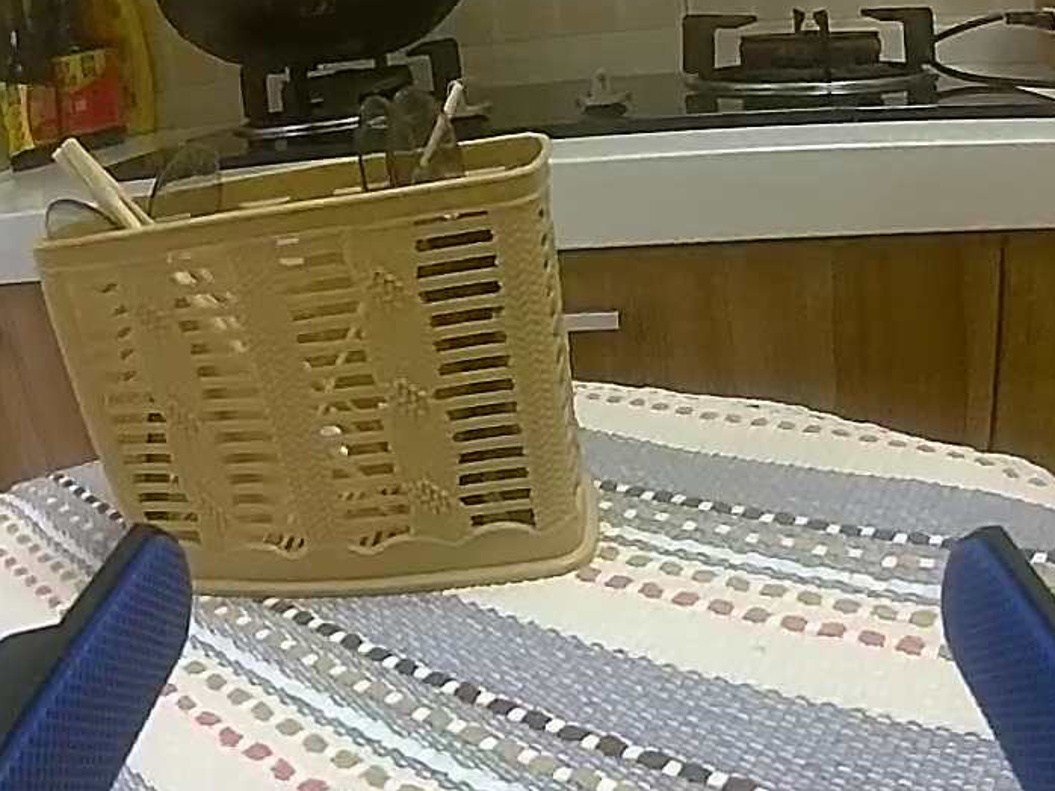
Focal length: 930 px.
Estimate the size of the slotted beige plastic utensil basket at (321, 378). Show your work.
True size ~ 16.4 cm
Opposite edges: (287, 166), (344, 590)
Size in pixels = sqrt((344 - 287)**2 + (590 - 166)**2) = 428 px
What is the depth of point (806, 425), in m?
0.402
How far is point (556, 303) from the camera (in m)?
0.306
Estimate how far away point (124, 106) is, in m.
1.060
